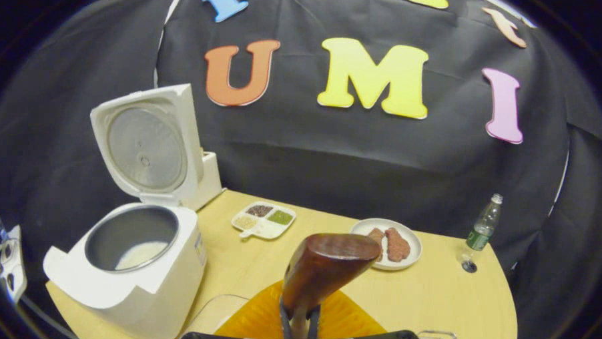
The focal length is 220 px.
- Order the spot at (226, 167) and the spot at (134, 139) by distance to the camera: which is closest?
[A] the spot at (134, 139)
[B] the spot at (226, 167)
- A
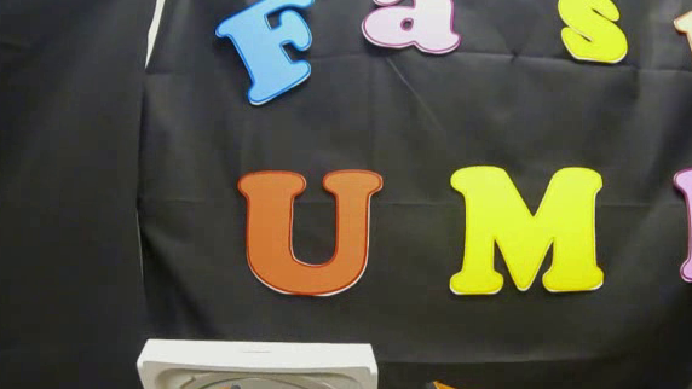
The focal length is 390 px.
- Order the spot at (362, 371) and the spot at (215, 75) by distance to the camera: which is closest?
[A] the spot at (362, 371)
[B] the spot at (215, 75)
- A
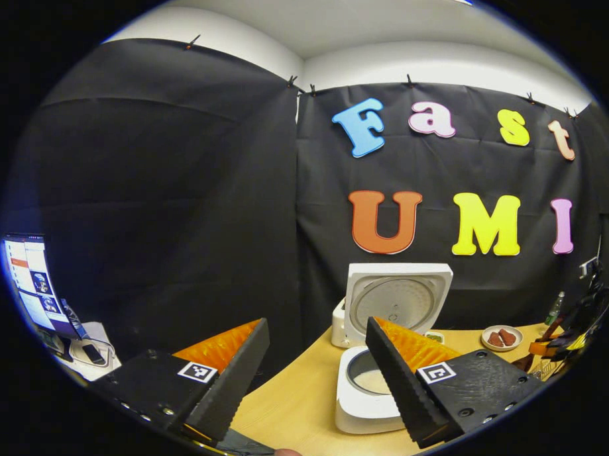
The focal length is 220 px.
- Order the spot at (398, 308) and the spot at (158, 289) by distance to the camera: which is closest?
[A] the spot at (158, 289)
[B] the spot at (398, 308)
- B
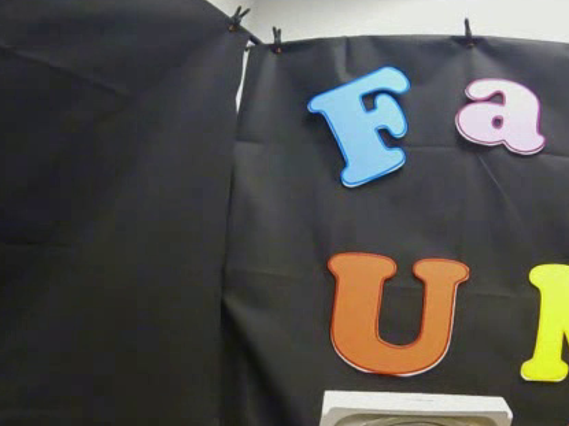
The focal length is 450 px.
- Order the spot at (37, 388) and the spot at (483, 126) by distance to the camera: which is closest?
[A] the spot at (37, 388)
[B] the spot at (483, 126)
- A
